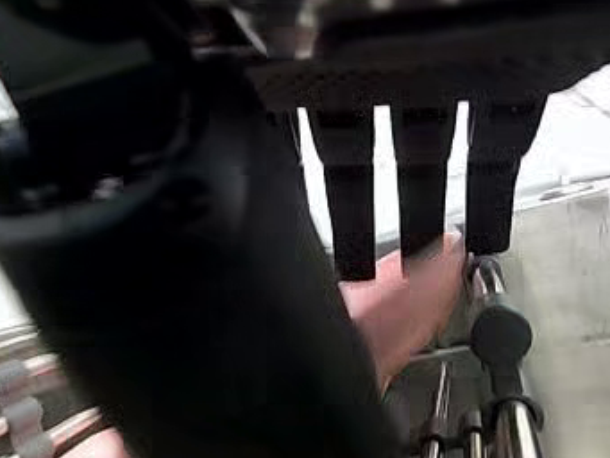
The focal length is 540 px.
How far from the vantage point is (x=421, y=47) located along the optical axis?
56 mm

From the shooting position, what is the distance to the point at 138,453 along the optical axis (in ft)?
0.213

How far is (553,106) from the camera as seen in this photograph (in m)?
0.410

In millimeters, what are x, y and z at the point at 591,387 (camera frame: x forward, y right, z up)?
(260, 150, -83)

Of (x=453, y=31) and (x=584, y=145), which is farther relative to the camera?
(x=584, y=145)

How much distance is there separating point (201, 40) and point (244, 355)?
3.2 centimetres

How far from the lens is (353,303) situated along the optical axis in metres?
0.128

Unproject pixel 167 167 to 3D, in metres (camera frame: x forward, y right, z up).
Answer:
(0.053, -0.013, 0.006)

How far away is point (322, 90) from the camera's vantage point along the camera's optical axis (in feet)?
0.226

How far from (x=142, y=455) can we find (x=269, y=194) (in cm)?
3.5

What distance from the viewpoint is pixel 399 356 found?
0.126 metres

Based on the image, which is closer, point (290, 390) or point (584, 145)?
point (290, 390)

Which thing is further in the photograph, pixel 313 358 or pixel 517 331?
pixel 517 331

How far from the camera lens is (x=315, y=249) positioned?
0.210 feet

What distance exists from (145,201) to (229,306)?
0.013 meters

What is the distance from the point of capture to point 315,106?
0.244 ft

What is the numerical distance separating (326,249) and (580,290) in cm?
24.1
